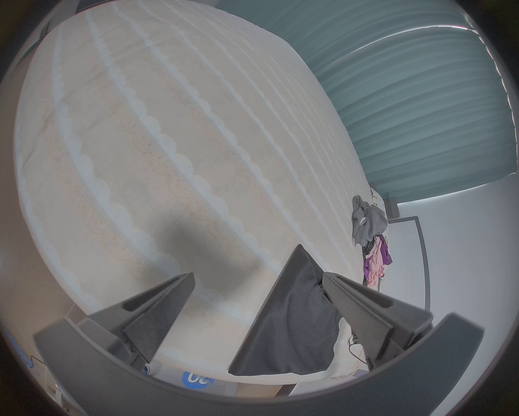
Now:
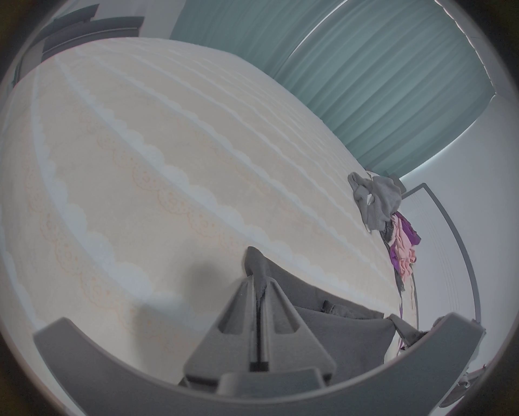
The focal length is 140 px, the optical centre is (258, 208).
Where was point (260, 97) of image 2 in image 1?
[311, 118]
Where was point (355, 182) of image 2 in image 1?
[357, 204]
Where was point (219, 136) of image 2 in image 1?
[293, 171]
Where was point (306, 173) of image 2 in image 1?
[328, 198]
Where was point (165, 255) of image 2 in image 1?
[276, 243]
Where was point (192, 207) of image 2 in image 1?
[285, 220]
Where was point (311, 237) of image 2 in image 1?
[323, 241]
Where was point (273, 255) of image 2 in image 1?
[308, 247]
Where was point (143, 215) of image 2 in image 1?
[269, 224]
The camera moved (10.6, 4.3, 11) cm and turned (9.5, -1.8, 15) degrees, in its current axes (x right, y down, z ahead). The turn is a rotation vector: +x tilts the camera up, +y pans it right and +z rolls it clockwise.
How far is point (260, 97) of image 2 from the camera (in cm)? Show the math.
Match in image 1: (311, 118)
Lens distortion: too large to triangulate
Depth ≈ 32.1 cm
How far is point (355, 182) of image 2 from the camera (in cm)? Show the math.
Match in image 1: (357, 204)
Lens distortion: too large to triangulate
Depth ≈ 40.1 cm
